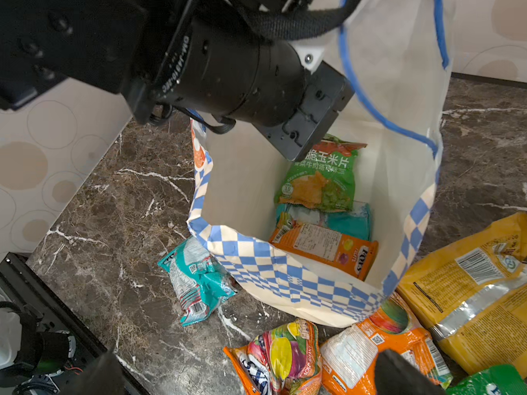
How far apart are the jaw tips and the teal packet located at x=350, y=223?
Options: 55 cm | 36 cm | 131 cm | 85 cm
36 cm
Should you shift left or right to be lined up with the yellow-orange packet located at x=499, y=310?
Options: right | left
right
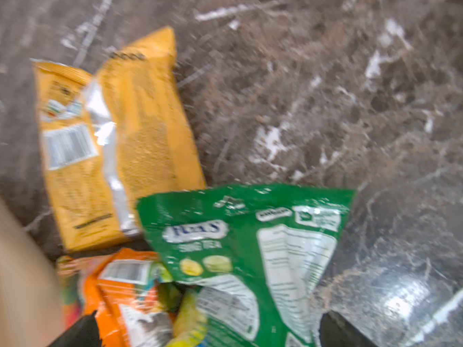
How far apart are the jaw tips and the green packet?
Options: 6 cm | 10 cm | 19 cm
6 cm
